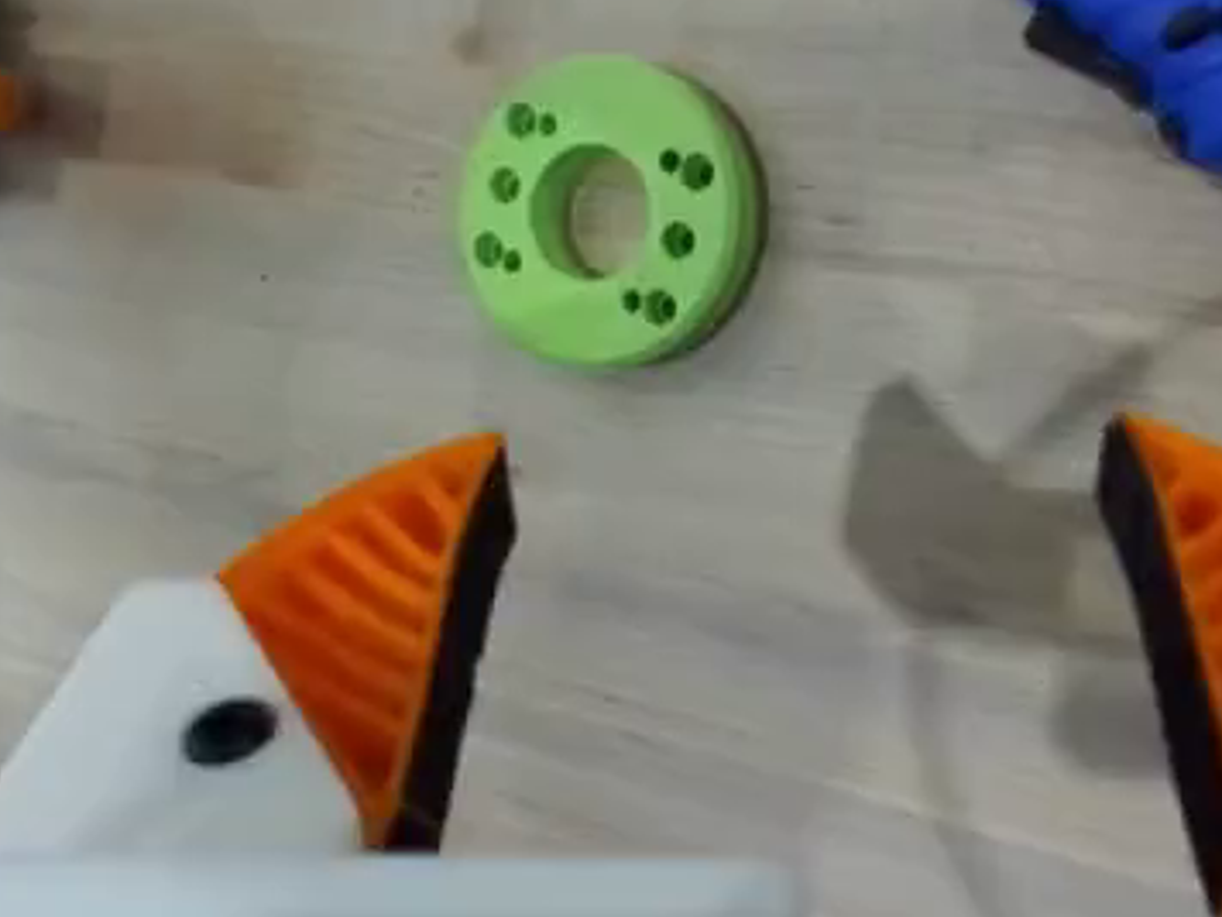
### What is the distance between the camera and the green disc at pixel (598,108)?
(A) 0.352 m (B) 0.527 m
A

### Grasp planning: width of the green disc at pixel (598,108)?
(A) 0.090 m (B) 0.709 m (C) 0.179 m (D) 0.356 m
A

